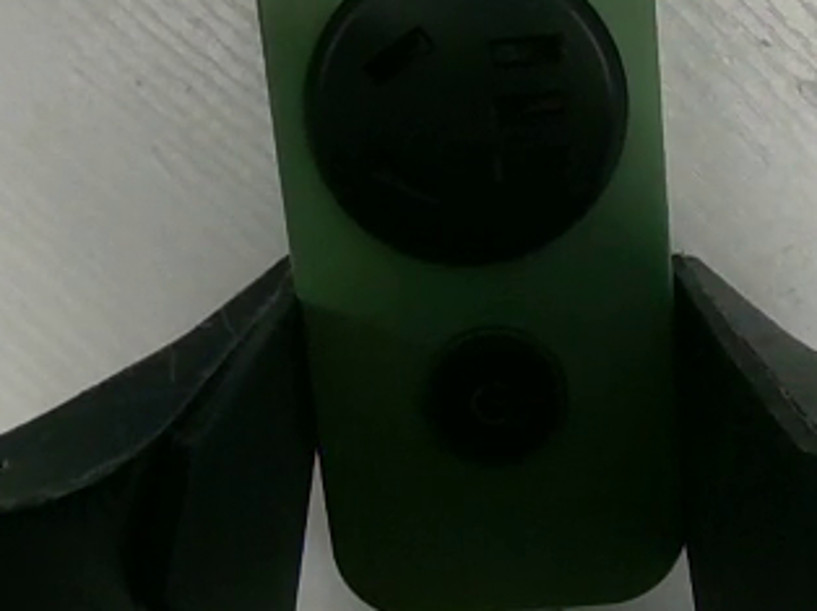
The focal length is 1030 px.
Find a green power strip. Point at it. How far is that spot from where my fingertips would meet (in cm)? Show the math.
Where the fingertips would meet: pixel (495, 282), depth ≈ 14.9 cm
Green power strip: pixel (563, 518), depth ≈ 13.0 cm
Forward = object depth − fingertip depth = 13.0 − 14.9 = -1.9 cm
Right of the fingertips ≈ 0.9 cm
Down from the fingertips ≈ 2.8 cm
Straight-line distance = √(forward² + right² + down²) = √((-1.9)² + 0.9² + 2.8²) = 3.5 cm
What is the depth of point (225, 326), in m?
0.113
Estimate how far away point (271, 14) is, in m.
0.119
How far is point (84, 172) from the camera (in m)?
0.153
